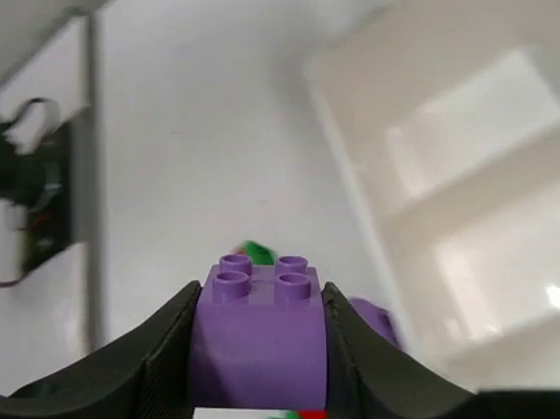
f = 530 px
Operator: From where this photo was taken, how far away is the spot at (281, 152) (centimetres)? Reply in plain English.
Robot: About 46.0 centimeters from the camera.
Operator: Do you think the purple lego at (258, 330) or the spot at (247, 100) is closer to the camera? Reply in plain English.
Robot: Going with the purple lego at (258, 330).
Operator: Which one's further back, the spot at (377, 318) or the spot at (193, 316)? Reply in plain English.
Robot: The spot at (377, 318) is further.
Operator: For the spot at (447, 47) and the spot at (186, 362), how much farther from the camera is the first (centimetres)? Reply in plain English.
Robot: About 23.7 centimeters further away.
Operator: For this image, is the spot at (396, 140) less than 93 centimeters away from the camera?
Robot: Yes.
